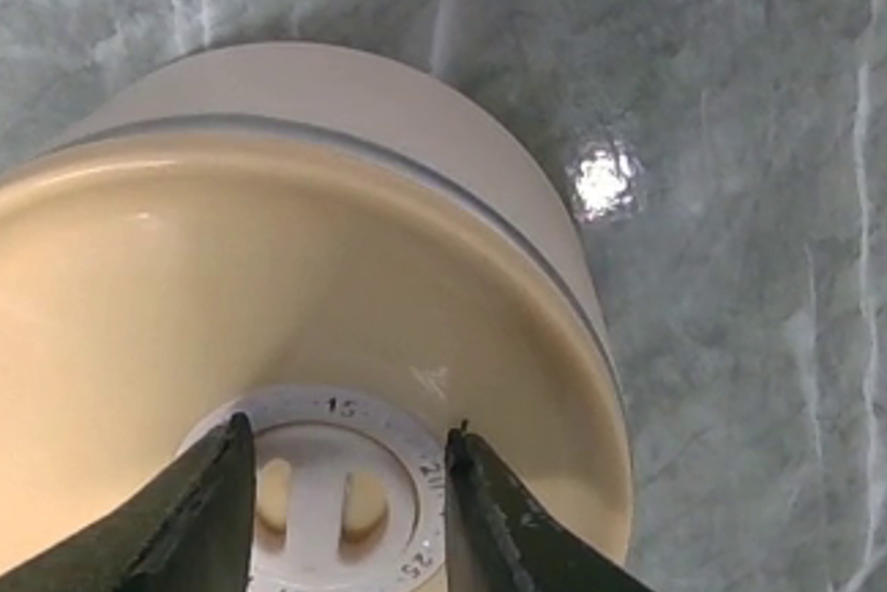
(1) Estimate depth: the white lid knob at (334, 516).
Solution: 6.1 inches
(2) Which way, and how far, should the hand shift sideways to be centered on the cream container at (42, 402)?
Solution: 1.6 inches left
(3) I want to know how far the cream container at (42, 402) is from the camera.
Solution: 5.7 inches
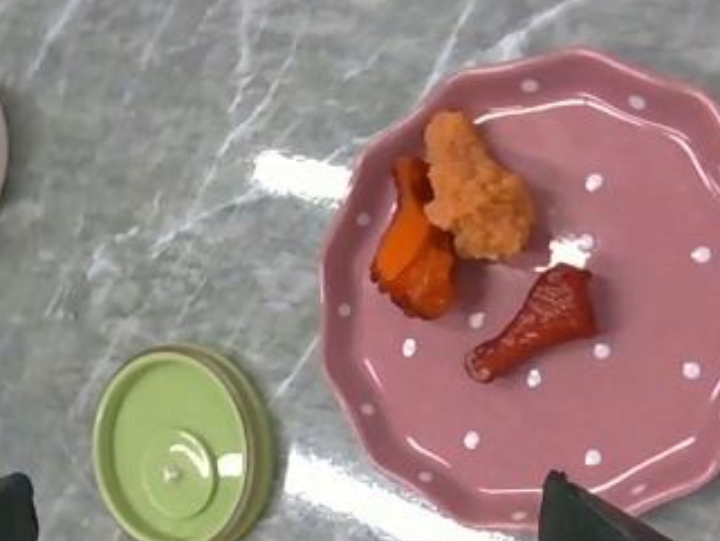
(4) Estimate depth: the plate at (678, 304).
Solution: 13.4 inches
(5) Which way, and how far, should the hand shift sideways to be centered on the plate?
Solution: 5.7 inches right
